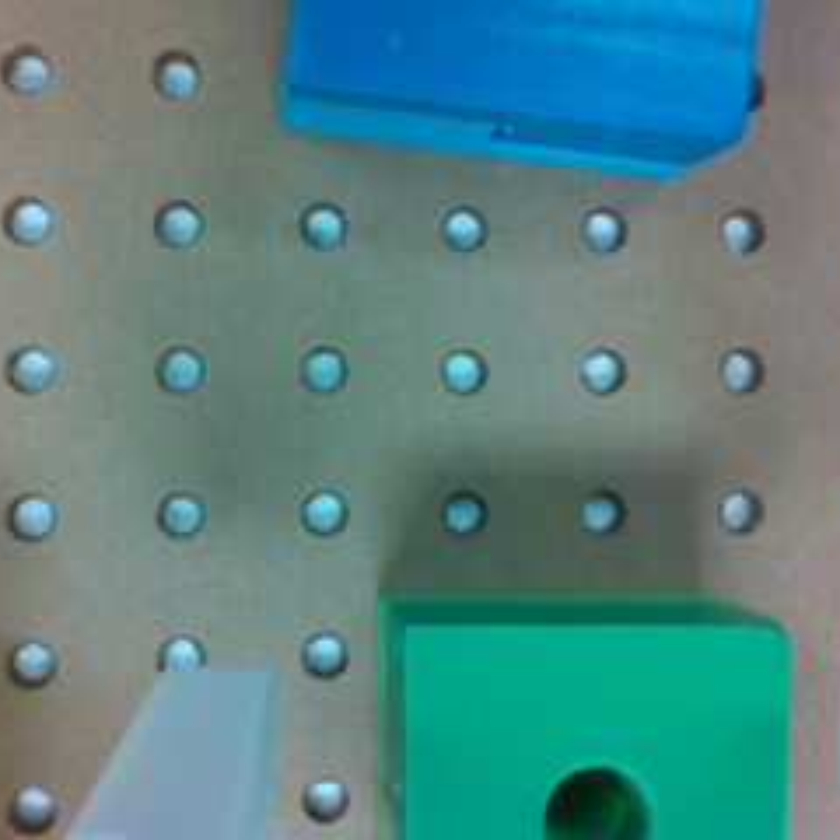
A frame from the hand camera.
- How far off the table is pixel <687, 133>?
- 3.0 cm
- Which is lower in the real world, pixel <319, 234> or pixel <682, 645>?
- Pixel <319, 234>
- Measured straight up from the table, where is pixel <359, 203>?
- 0.0 cm
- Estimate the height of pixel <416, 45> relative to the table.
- 3.0 cm
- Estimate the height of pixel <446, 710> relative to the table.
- 3.1 cm
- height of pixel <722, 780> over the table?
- 3.1 cm
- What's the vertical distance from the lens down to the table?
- 18.9 cm
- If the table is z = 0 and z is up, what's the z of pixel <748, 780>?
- 3.1 cm
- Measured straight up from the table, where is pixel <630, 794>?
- 2.4 cm
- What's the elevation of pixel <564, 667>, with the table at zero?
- 3.1 cm
